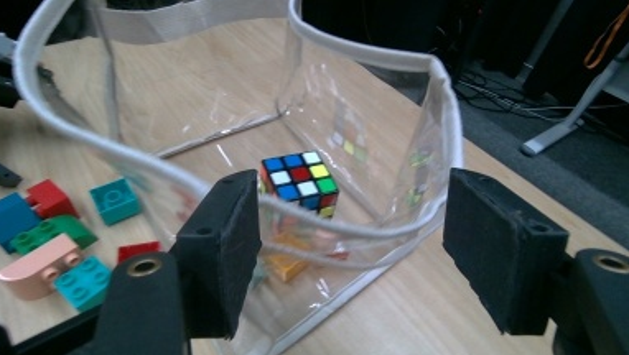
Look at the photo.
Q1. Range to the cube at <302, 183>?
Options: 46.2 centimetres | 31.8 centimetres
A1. 31.8 centimetres

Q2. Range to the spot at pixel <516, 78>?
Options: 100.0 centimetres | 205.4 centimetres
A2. 205.4 centimetres

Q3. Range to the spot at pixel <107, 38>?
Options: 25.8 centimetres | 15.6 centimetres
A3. 25.8 centimetres

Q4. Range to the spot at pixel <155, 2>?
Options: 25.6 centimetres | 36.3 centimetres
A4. 25.6 centimetres

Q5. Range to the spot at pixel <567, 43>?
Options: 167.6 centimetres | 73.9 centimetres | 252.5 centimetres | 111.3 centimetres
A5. 167.6 centimetres

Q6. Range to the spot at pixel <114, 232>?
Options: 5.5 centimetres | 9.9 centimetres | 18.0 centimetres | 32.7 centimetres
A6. 32.7 centimetres

